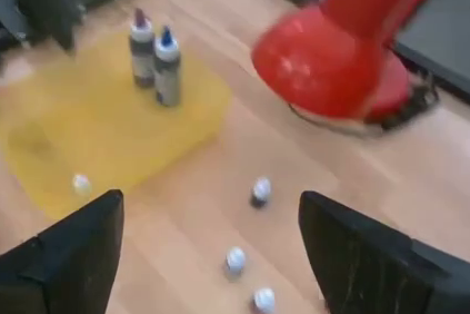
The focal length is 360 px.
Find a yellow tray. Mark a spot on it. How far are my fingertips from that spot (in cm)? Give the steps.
Where the fingertips would meet: at (219, 203), depth ≈ 10.9 cm
Yellow tray: at (76, 123), depth ≈ 48.4 cm
Ahead = object depth − fingertip depth = 48.4 − 10.9 = 37.5 cm
Right of the fingertips ≈ -15.6 cm
Down from the fingertips ≈ -4.4 cm
Total distance = √(ahead² + right² + down²) = √(37.5² + (-15.6)² + (-4.4)²) = 40.9 cm
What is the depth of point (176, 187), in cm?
43.0
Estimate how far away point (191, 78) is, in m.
0.533
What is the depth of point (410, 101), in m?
0.484
